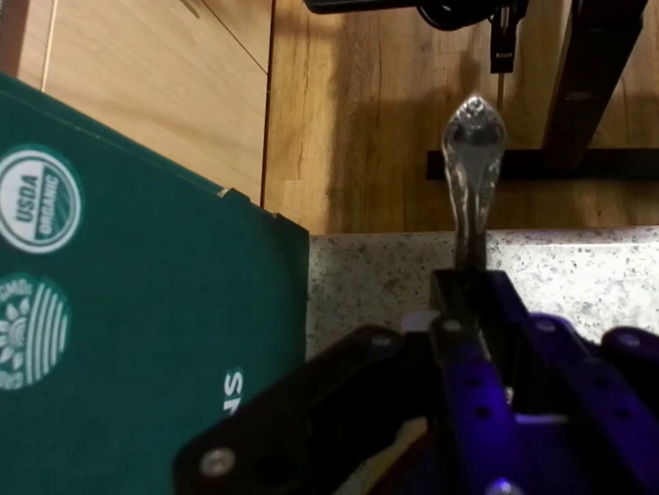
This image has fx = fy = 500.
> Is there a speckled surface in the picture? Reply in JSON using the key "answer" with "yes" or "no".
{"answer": "yes"}
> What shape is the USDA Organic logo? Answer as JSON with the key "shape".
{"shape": "circle"}
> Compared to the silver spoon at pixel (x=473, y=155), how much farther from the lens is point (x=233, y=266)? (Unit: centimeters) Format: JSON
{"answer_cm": 12.9}
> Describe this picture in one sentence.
A dark gripper holds a piece of silver cutlery with an ornate handle over the edge of a speckled countertop, with a green box on the left and a wooden floor below.
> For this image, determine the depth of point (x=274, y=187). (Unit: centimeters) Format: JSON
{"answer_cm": 134.5}
